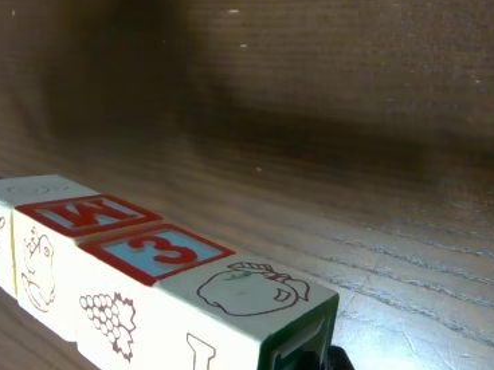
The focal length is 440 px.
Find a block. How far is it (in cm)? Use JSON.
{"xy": [57, 223], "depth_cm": 11.7}
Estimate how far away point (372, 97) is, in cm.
17.6
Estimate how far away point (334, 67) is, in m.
0.182
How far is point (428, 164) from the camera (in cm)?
16.8
